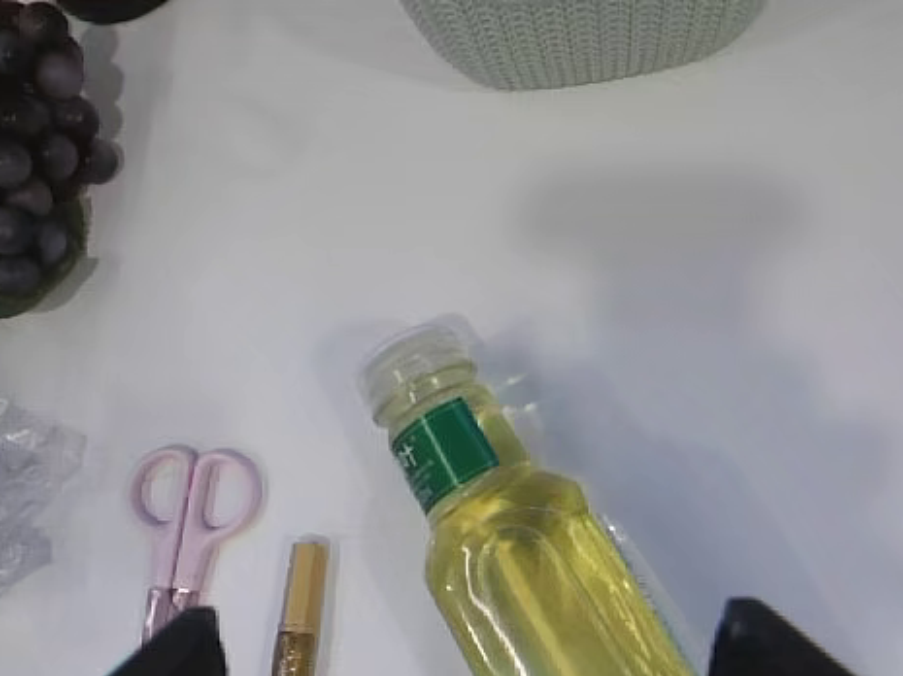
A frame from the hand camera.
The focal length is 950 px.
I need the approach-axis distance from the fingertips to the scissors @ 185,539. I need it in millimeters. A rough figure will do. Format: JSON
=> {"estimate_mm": 218}
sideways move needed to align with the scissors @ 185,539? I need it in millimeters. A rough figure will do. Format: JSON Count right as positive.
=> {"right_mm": -102}
